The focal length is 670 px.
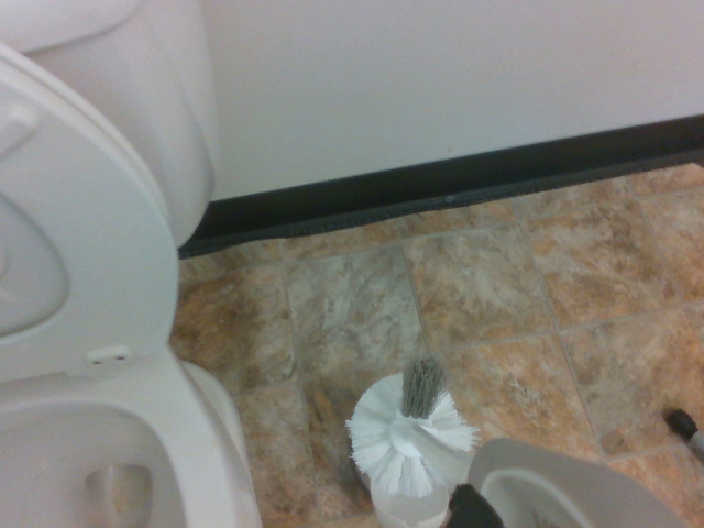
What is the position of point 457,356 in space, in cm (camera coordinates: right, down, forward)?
(15.4, 15.0, 98.6)

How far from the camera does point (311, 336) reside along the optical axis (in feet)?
3.30

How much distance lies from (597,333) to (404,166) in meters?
0.39

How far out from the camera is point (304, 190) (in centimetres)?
106.7

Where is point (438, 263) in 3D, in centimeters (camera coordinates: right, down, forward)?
(13.7, 1.3, 106.5)

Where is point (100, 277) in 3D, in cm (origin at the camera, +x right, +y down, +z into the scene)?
(-18.1, 1.6, 48.2)

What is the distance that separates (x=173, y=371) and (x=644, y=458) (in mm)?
662

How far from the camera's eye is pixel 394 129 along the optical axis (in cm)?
97.2

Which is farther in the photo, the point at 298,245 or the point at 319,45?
the point at 298,245

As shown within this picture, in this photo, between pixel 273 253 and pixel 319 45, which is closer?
pixel 319 45

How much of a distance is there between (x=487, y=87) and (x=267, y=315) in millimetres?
466

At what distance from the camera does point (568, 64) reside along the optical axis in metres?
0.92

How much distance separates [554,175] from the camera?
3.859 feet

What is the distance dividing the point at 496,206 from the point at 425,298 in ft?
0.73

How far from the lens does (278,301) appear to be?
1.04 m

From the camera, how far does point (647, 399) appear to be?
97.2cm

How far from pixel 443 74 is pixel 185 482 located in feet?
1.96

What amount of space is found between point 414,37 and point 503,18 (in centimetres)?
11.1

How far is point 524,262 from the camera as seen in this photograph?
3.496 feet

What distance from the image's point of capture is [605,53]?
92.2cm
